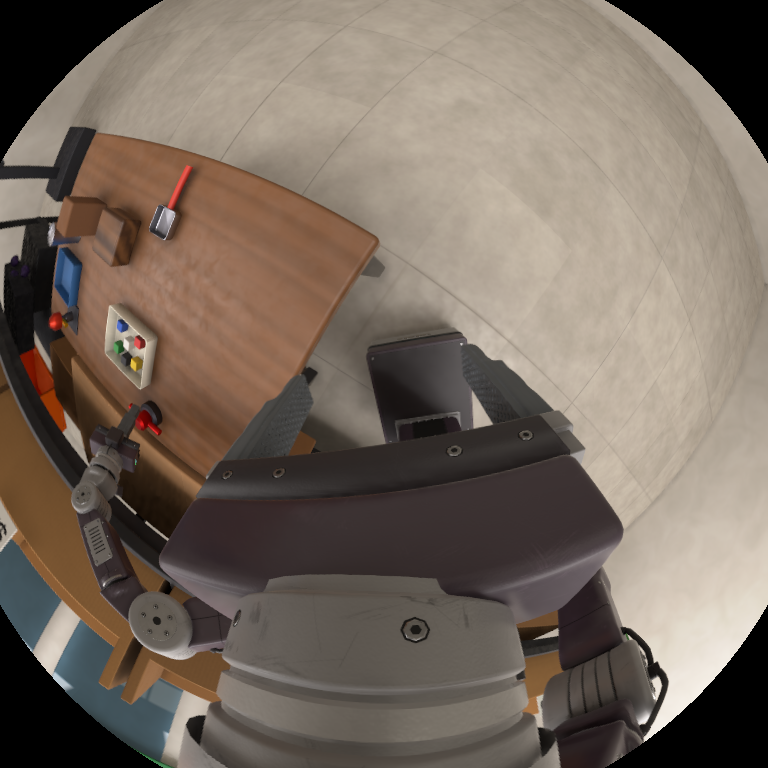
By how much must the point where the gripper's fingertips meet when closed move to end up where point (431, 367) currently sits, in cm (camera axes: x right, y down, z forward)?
(18.2, -5.7, 82.6)

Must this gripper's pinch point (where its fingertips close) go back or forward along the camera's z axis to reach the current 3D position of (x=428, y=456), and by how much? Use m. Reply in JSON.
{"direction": "back", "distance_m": 0.118}

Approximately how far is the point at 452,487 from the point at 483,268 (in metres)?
1.232

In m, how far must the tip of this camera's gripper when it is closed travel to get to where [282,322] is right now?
0.298

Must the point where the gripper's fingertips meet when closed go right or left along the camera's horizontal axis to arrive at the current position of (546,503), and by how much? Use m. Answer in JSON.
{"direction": "right", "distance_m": 0.033}

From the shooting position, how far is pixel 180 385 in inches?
18.55

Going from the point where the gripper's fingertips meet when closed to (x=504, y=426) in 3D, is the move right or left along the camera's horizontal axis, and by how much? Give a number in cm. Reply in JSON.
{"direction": "right", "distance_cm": 3.5}

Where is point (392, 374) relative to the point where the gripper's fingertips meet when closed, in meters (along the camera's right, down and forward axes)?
(0.033, -0.031, 0.846)

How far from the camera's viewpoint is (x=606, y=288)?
103.0 centimetres

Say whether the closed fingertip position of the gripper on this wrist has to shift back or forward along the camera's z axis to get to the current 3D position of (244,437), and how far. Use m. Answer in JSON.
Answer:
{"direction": "back", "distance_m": 0.070}

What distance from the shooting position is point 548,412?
8.5 centimetres

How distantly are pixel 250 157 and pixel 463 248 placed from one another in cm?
117.2

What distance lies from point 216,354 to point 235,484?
47.0 centimetres

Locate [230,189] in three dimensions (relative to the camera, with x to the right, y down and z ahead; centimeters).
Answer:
(-26.6, -33.7, 32.2)

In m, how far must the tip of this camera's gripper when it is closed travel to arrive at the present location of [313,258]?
0.286

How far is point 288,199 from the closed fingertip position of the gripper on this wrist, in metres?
0.356

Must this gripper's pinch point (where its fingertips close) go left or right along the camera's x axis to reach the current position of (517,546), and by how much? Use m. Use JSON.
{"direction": "right", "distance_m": 0.024}

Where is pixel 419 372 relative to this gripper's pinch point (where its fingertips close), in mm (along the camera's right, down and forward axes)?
(137, -38, 837)

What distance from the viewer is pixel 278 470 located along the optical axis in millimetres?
72

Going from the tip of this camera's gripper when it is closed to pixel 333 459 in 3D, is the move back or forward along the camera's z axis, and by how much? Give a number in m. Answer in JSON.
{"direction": "back", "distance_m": 0.112}
